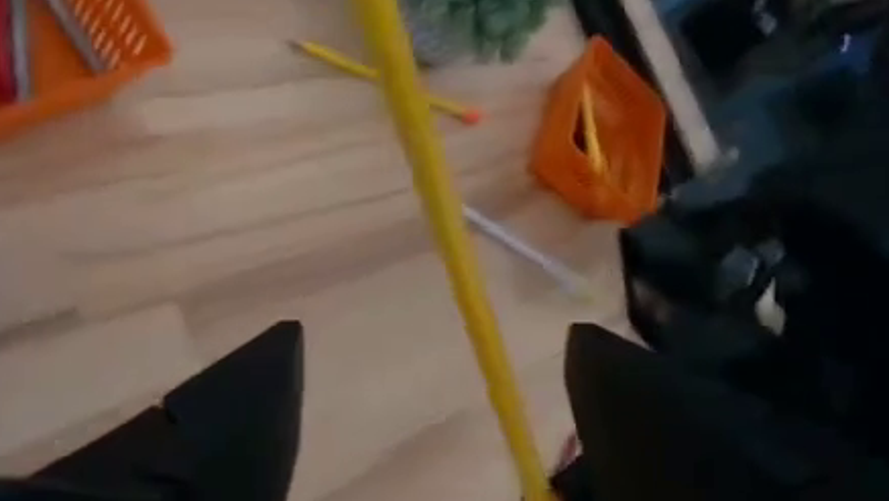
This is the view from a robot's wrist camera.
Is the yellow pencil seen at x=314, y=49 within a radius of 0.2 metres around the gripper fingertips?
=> Nope
